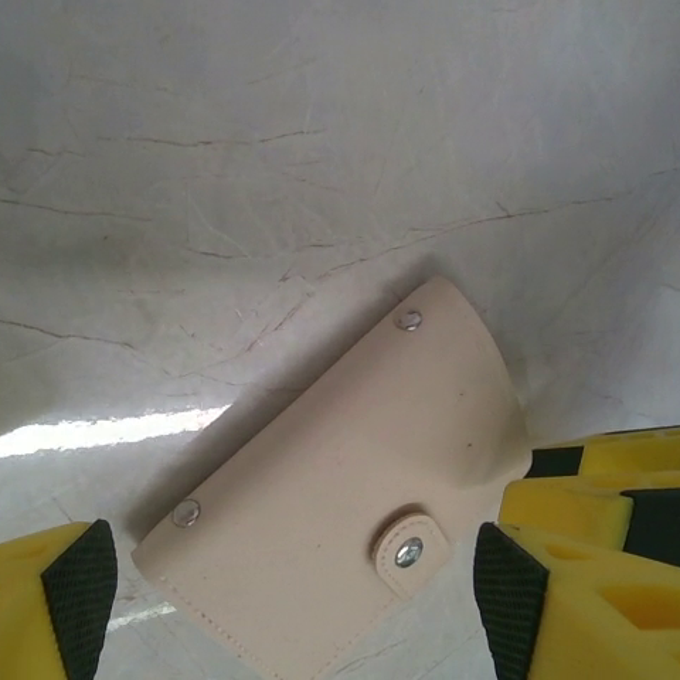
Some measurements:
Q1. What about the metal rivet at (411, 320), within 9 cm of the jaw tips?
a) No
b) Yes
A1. b) Yes

